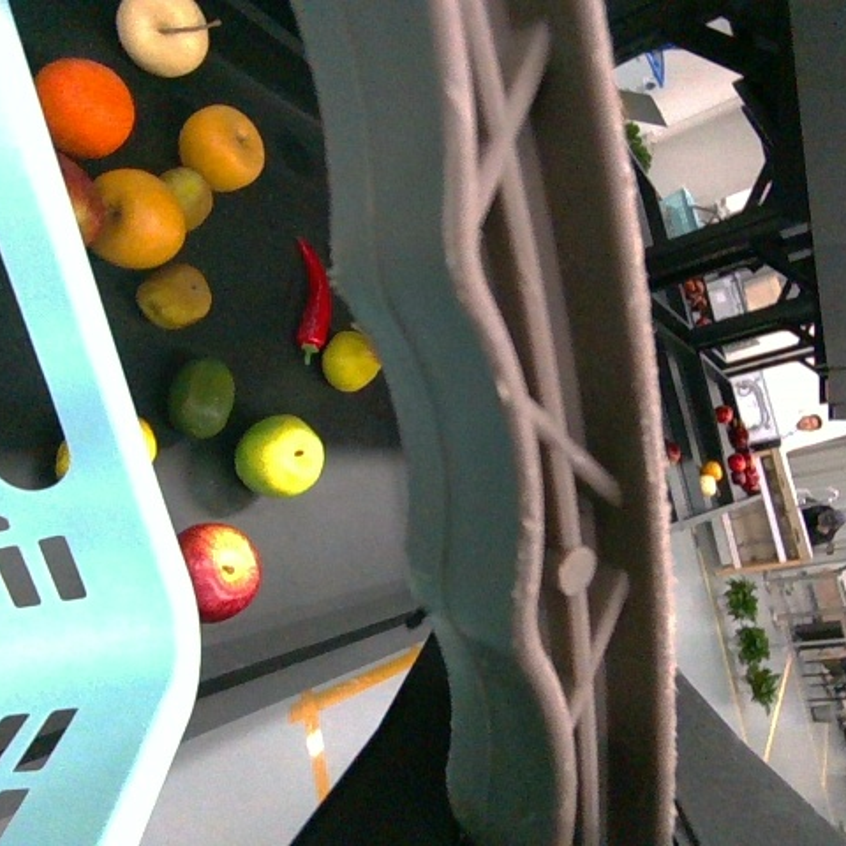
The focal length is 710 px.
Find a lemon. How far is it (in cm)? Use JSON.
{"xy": [175, 298], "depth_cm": 60.4}
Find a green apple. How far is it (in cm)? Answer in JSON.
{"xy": [277, 459], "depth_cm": 64.2}
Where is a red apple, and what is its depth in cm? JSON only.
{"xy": [222, 559], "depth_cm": 55.3}
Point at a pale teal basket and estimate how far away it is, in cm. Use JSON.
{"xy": [85, 670], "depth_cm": 22.9}
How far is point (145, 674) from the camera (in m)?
0.226
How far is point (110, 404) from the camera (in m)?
0.203
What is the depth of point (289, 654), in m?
0.655
